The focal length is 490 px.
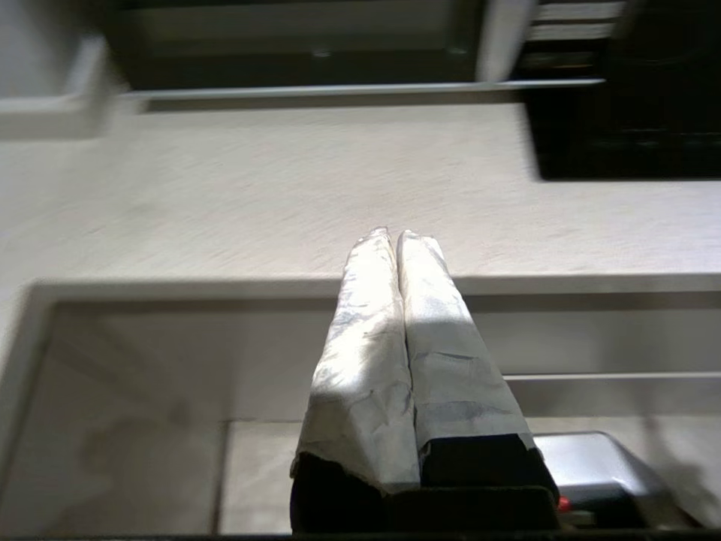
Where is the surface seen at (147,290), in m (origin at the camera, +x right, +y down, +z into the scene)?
(-0.206, 0.019, 0.465)

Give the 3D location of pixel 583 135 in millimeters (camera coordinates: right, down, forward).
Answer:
(229, -138, 506)

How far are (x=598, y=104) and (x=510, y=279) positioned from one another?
23.3 centimetres

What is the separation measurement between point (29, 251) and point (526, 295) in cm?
48.7

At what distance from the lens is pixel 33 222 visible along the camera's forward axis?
0.480 meters

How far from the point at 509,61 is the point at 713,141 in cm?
22.7

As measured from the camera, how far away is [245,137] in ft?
1.720

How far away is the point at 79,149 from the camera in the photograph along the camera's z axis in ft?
1.708

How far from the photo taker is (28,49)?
0.446 metres

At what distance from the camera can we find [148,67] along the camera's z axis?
477 millimetres

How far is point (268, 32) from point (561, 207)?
1.050 feet

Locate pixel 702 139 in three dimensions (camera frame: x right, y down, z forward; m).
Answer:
(0.345, -0.132, 0.498)

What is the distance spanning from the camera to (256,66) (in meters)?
0.479

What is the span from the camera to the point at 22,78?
18.64 inches

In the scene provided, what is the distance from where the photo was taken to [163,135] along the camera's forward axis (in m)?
0.528

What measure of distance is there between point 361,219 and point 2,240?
0.357 meters

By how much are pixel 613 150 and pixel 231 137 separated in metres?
0.394

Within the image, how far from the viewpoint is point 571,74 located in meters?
0.483
